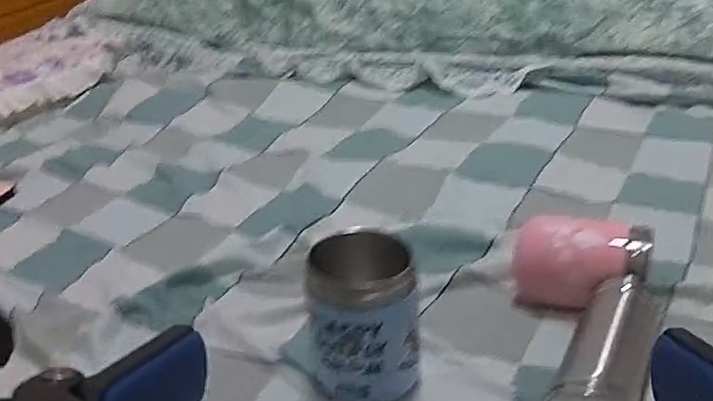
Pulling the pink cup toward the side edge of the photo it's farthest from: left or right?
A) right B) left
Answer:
B
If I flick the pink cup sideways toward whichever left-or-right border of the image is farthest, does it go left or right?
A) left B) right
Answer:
A
